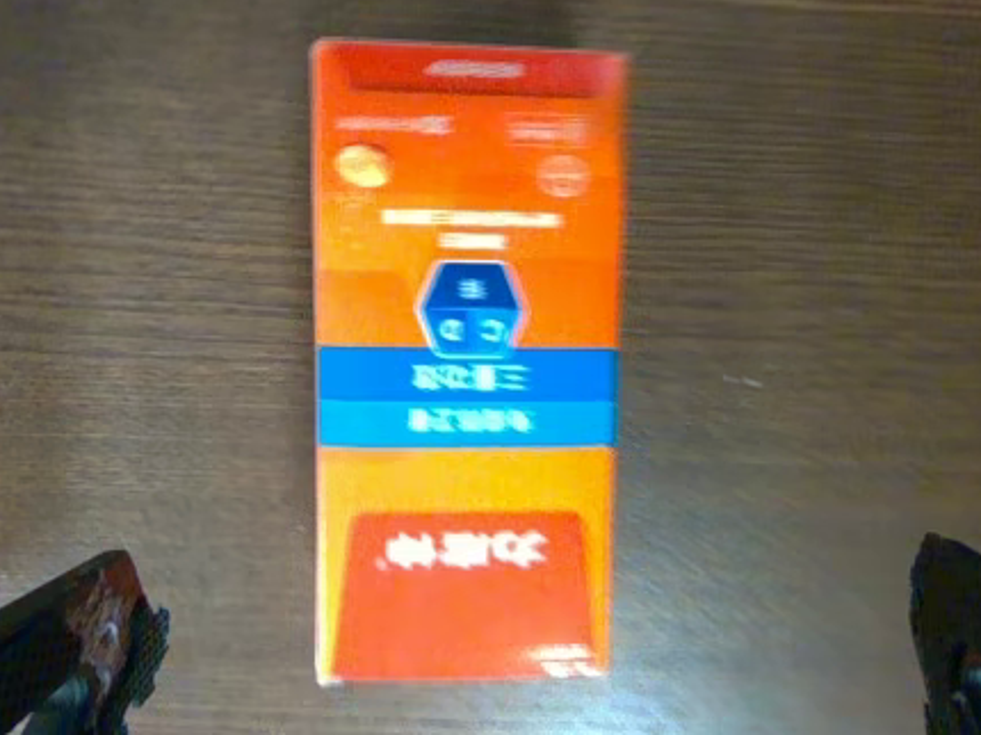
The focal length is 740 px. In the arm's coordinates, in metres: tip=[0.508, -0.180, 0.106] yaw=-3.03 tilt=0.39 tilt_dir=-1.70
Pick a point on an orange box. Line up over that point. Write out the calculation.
Orange box: at (464, 348)
Spot straight below the gripper: (465, 458)
Offset right in the image ≈ -0.001 m
Offset up in the image ≈ 0.025 m
Image right, in the arm's axes = (cos(yaw), sin(yaw)) = (cos(-3.03), sin(-3.03)) = (-0.994, -0.111)
Image up, in the arm's axes = (-sin(yaw), cos(yaw)) = (0.111, -0.994)
Move = offset right * image right + offset up * image up = -0.001 * (-0.994, -0.111) + 0.025 * (0.111, -0.994) = (0.004, -0.025) m
Target = tip + move = (0.508, -0.180) + (0.004, -0.025) = (0.512, -0.205) m
Distance to move = sqrt(0.004^2 + (-0.025)^2) = 0.025 m
Already lined up (within 0.02 m)? 0.025 >= 0.02, so no
